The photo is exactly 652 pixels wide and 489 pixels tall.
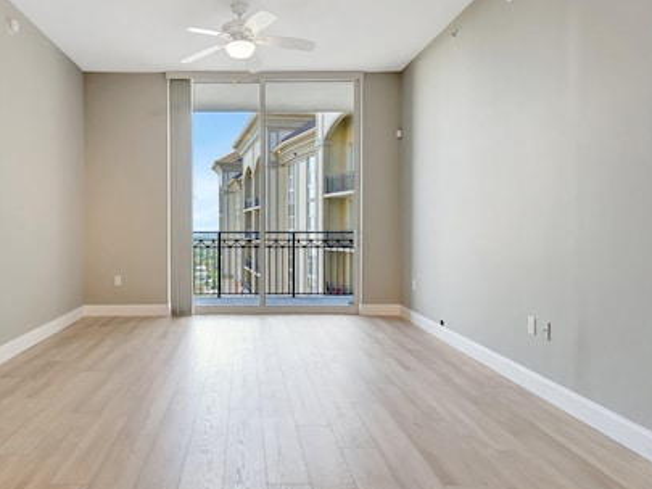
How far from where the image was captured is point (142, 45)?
4.92 m

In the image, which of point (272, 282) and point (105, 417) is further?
point (272, 282)

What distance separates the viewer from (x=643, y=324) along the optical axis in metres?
2.65

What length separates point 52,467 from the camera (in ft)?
6.87

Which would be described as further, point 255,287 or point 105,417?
point 255,287

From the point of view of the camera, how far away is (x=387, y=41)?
523 centimetres

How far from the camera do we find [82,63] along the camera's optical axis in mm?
5427

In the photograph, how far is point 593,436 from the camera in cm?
282

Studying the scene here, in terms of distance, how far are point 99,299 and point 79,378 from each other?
8.74 feet

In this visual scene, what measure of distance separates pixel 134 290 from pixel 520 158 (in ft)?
14.8

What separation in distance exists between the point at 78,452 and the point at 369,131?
199 inches

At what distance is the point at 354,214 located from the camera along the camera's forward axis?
254 inches

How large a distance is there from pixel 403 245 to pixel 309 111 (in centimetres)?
224

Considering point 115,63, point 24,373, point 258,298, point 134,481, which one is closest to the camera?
point 134,481

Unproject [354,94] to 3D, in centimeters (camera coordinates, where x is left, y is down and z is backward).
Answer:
(-34, -193, -641)

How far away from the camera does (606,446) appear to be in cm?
270

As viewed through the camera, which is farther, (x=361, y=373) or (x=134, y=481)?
(x=361, y=373)

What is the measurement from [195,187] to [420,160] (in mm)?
2735

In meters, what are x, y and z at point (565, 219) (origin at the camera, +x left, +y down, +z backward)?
(-1.42, -0.15, -3.22)

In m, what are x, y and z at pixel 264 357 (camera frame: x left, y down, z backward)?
(0.53, 0.96, -4.16)

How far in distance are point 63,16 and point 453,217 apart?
4043 millimetres

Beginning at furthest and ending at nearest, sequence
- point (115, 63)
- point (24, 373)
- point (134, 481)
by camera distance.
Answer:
1. point (115, 63)
2. point (24, 373)
3. point (134, 481)

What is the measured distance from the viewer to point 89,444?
234 centimetres
